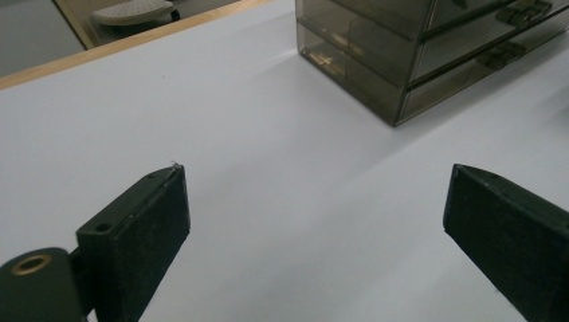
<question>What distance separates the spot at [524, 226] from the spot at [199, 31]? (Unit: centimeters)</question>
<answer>about 35.4 cm</answer>
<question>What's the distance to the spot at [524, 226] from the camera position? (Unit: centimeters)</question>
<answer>about 6.7 cm</answer>
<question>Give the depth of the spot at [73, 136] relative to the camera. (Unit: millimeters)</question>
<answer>about 242 mm</answer>
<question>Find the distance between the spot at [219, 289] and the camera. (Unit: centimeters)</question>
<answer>about 15.7 cm</answer>
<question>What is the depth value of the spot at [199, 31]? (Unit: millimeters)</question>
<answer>about 338 mm</answer>
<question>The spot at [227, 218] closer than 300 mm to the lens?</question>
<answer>yes</answer>
